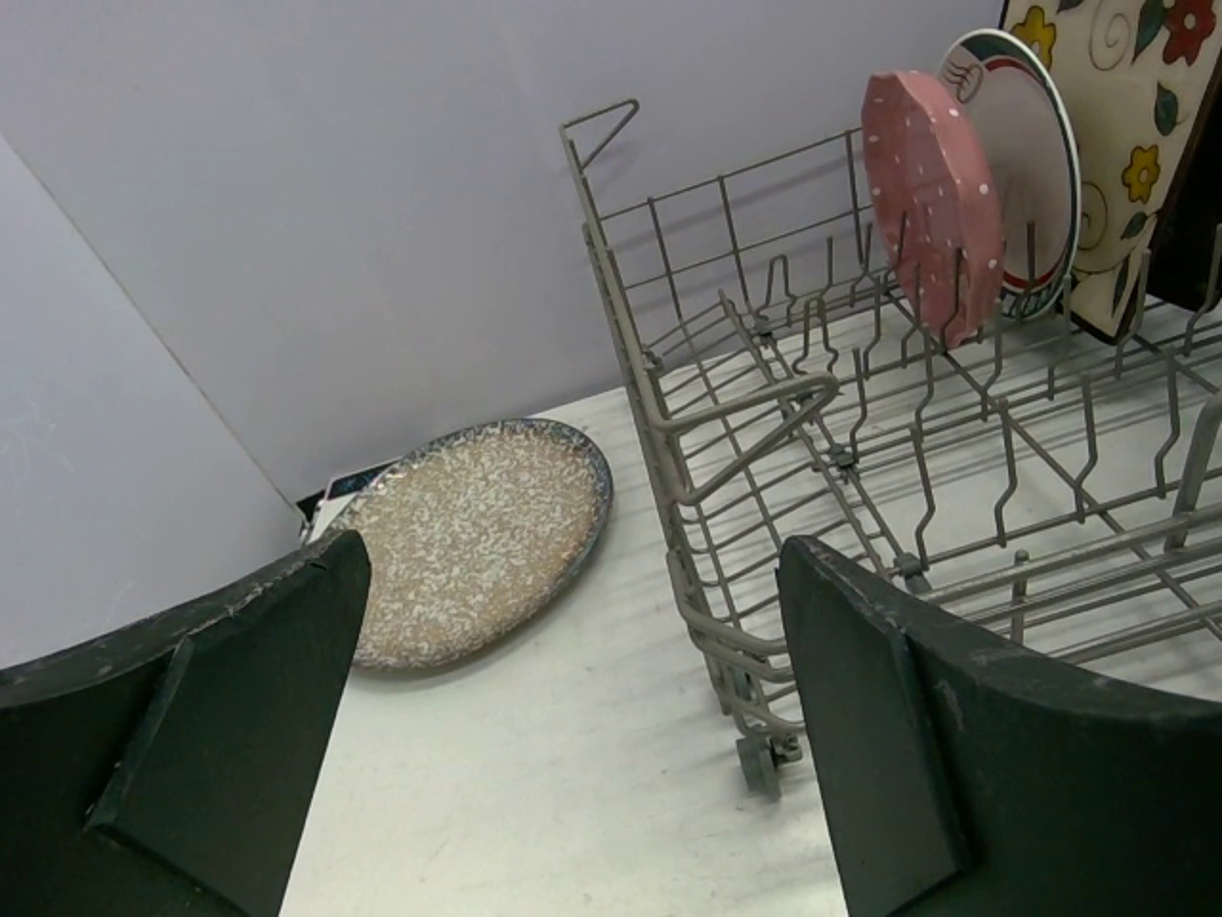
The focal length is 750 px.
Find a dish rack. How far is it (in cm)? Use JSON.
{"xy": [1020, 472], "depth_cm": 48.4}
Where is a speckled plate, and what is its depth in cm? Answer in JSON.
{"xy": [485, 520], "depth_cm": 62.5}
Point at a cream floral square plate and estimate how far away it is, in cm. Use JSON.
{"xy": [1131, 65], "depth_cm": 44.9}
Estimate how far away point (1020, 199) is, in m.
0.51
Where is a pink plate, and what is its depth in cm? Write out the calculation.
Pixel: (927, 167)
Endpoints: (898, 73), (972, 332)
Size in pixels = sqrt((972 - 898)^2 + (332 - 73)^2) = 269 px
Actual size ≈ 17.0 cm
Distance = focal length * actual size / size in pixels = 750 * 17.0 / 269 = 47.4 cm
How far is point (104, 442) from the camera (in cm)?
55.3
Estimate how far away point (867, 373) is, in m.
0.57
